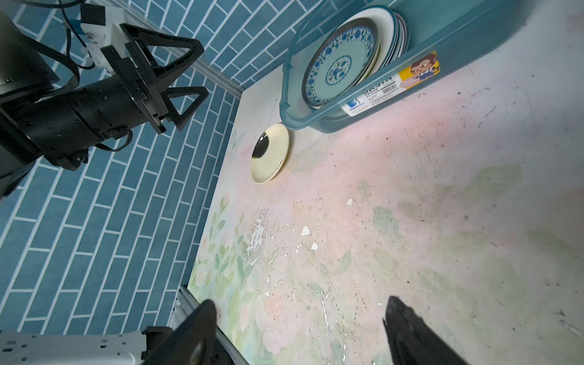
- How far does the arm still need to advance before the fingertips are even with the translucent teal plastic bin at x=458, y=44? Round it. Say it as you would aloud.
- Twenty-one centimetres
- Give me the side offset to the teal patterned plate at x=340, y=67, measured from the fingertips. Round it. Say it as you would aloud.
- Right: eight centimetres
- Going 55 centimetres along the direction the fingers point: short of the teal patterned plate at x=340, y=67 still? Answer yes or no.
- No
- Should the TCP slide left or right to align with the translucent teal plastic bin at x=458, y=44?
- Right
